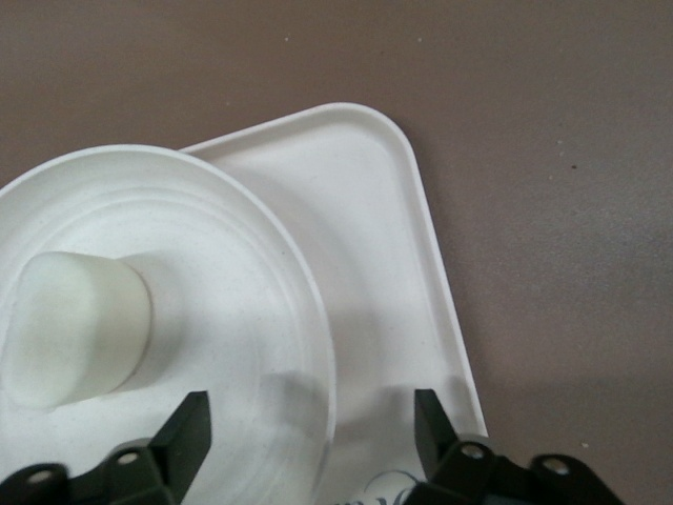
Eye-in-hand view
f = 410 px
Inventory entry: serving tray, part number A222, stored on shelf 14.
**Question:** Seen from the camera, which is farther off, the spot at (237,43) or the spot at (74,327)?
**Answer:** The farther one is the spot at (237,43).

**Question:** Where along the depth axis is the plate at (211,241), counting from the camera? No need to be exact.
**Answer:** Roughly 7 inches from the viewpoint.

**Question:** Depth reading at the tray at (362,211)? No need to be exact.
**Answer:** Close to 7 inches.

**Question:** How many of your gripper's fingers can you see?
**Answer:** Two fingers.

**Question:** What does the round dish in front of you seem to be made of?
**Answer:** It seems to be made of smooth, matte plastic.

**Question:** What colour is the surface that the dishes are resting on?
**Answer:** Brown.

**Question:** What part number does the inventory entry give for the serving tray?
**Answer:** The part number given is A222.

